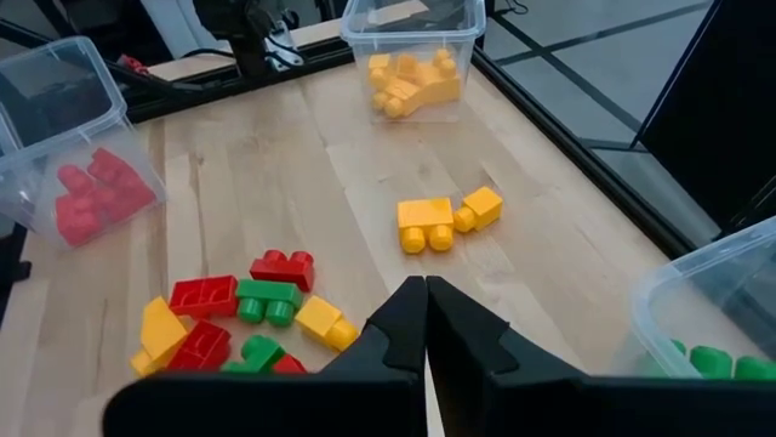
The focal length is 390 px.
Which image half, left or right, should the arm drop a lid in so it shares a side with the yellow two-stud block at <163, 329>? Left
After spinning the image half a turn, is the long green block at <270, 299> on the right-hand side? Yes
